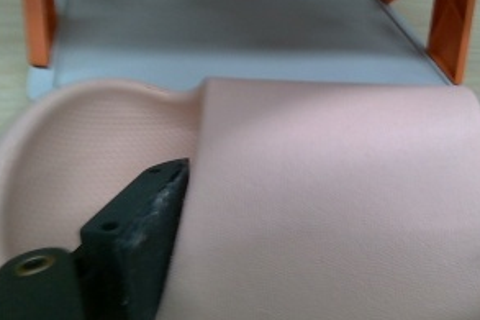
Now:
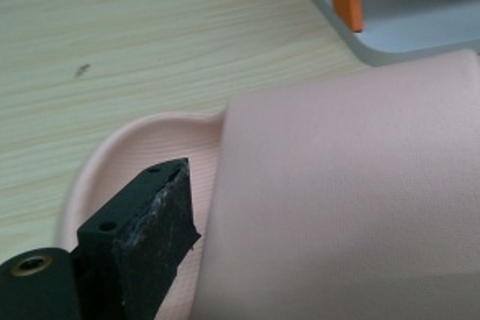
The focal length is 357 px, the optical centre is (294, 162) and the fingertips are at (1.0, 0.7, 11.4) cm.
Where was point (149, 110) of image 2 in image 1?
out of view
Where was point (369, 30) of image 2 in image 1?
[65, 68]
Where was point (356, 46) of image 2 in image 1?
[26, 88]
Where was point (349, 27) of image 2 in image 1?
[28, 56]
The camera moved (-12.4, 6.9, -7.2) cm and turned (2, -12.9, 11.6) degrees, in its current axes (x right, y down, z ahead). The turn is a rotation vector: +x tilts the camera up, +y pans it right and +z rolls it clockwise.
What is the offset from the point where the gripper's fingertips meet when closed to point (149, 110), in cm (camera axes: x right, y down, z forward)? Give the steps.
Same point in image 1: out of view, so can't triangulate
Estimated depth ≈ 20.4 cm
Right of the camera = (x − centre x) × depth ÷ focal length = (149 − 294) × 20.4 ÷ 357 = -8.3 cm
Down from the camera = (y − centre y) × depth ÷ focal length = (110 − 162) × 20.4 ÷ 357 = -3.0 cm
Offset = (right, down, depth) − fingertips = (-8.3, -3.0, 20.4) − (1.0, 0.7, 11.4) = (-9.3, -3.7, 9.0) cm
Between the fingers? no
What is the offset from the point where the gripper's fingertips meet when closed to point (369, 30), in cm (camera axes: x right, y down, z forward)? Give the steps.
Same point in image 1: (65, 68)
Lens distortion: small
Corrected for the turn = (65, 68) rotated by (-2, 12.9, -11.6) degrees = (155, 125)
Shift in x = 155 − 369 = -214 px
Pixels from centre = 155 − 294 = -139 px
Depth = (focal length × move right − pixels from centre × move ahead) ÷ shift = (357 × (-12.4) − (-139) × (-7.2)) ÷ (-214) = (-4426.8 − 1000.8) ÷ (-214) = -5427.6 ÷ (-214) = 25.4 cm
Right of the camera = (x − centre x) × depth ÷ focal length = (369 − 294) × 25.4 ÷ 357 = 5.3 cm
Down from the camera = (y − centre y) × depth ÷ focal length = (30 − 162) × 25.4 ÷ 357 = -9.4 cm
Offset = (right, down, depth) − fingertips = (5.3, -9.4, 25.4) − (1.0, 0.7, 11.4) = (4.3, -10.1, 14.0) cm
Between the fingers? no
